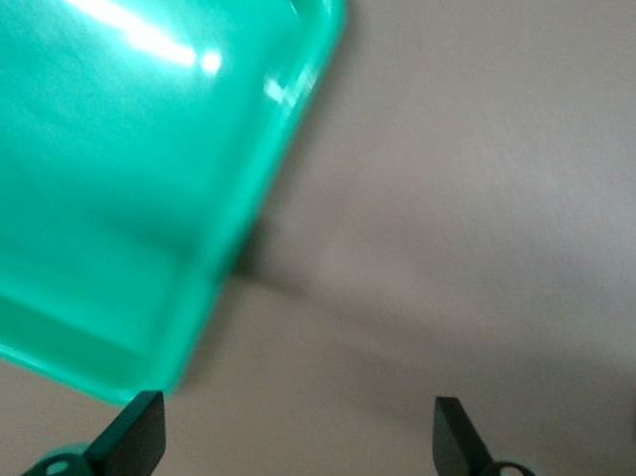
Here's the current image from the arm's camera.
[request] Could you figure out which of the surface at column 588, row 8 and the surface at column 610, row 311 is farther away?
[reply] the surface at column 610, row 311
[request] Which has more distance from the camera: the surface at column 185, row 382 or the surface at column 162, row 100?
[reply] the surface at column 185, row 382
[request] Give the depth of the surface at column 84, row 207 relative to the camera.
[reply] 24.9 cm
